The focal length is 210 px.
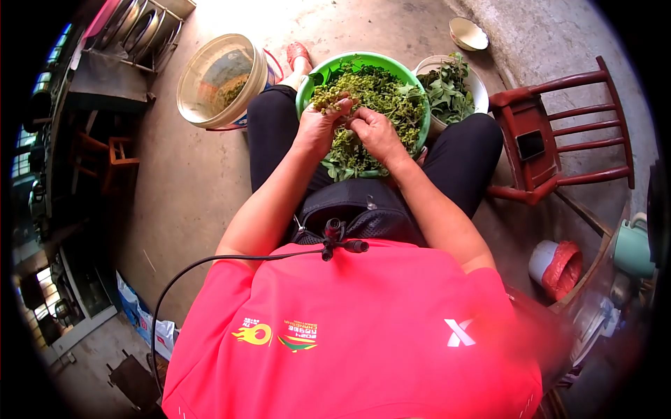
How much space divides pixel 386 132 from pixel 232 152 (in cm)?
75.6

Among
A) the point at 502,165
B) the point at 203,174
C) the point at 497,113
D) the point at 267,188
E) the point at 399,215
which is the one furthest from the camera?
the point at 203,174

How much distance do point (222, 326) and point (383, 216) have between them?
0.237 meters

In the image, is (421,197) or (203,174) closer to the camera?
(421,197)

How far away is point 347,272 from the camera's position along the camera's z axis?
0.220m

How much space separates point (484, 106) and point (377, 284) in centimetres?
64.6

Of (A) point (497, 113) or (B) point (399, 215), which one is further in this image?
(A) point (497, 113)

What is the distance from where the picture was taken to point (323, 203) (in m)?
0.315

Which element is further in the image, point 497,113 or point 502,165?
point 502,165

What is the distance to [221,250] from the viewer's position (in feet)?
0.967

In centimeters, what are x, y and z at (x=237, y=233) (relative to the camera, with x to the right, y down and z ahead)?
(-15.3, 3.0, 30.0)

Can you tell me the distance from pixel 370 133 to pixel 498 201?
2.615ft

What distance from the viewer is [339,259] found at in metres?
0.237

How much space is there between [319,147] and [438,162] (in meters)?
0.241

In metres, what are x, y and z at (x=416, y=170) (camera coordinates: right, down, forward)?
(0.127, -0.068, 0.324)

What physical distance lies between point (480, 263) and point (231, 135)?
973 mm

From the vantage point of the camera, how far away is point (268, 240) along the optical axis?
31.1 centimetres

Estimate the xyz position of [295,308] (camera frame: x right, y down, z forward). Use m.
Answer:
(-0.038, 0.086, 0.178)

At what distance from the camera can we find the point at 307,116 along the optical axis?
340mm

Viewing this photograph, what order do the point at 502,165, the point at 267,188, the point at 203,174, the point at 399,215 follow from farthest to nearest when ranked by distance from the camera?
the point at 203,174
the point at 502,165
the point at 267,188
the point at 399,215

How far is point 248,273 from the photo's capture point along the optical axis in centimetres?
25.6

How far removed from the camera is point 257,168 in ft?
1.366

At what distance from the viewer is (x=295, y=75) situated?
609 millimetres
